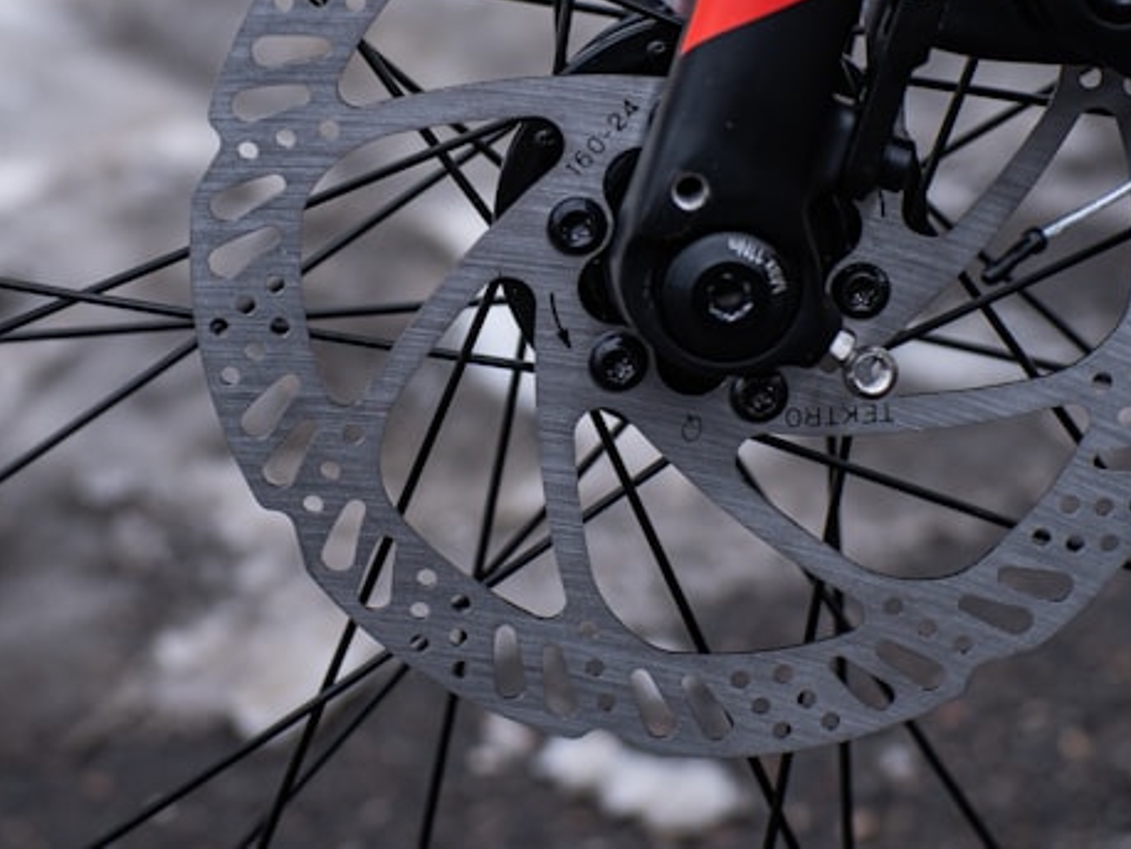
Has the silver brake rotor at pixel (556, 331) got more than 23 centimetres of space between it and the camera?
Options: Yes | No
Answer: Yes
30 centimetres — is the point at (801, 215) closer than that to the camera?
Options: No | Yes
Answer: No
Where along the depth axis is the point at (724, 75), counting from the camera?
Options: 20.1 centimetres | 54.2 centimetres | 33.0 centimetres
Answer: 54.2 centimetres
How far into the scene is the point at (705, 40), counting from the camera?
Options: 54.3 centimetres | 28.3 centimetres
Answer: 54.3 centimetres
